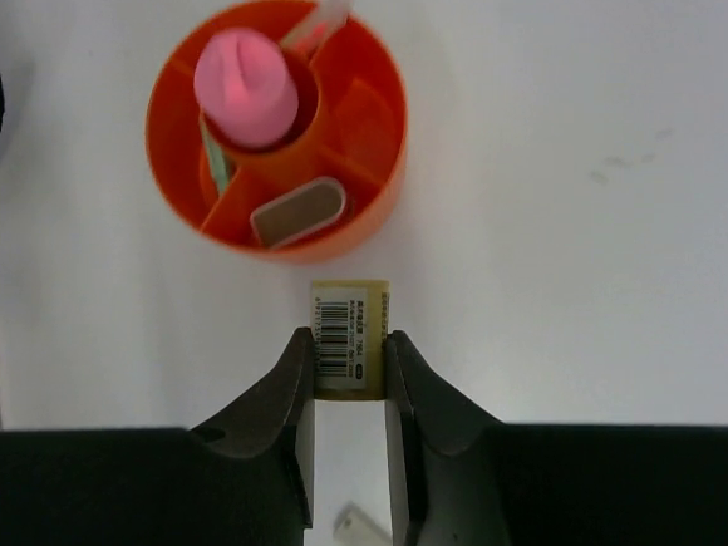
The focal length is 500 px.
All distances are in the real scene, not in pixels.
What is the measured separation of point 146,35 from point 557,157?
33.0 cm

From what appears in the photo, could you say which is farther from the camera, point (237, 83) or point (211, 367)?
point (211, 367)

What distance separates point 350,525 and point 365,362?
9.51 inches

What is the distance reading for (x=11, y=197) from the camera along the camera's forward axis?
15.00 inches

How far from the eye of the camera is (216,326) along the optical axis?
356mm

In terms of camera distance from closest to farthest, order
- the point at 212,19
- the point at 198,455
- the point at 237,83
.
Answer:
the point at 198,455 < the point at 237,83 < the point at 212,19

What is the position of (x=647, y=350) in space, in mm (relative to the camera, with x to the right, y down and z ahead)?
(190, 52, 329)

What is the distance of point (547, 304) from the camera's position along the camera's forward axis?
338 millimetres

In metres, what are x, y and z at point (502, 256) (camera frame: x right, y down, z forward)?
(0.096, -0.011, 0.344)

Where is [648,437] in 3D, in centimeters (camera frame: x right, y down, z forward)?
(1.9, 1.1, 3.4)

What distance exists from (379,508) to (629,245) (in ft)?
0.811

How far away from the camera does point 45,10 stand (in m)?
0.397

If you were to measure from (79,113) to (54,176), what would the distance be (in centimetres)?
5.3

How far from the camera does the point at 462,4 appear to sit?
1.203 ft

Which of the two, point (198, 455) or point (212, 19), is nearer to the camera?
point (198, 455)

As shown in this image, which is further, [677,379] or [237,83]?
[677,379]

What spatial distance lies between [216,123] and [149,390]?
0.210m

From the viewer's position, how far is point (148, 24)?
38.7 cm

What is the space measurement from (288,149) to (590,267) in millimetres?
223

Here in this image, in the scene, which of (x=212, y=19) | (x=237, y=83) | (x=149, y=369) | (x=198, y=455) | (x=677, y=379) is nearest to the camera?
(x=198, y=455)

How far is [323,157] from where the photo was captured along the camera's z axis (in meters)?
0.272

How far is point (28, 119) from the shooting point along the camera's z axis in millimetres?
387

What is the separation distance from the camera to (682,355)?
0.327 metres
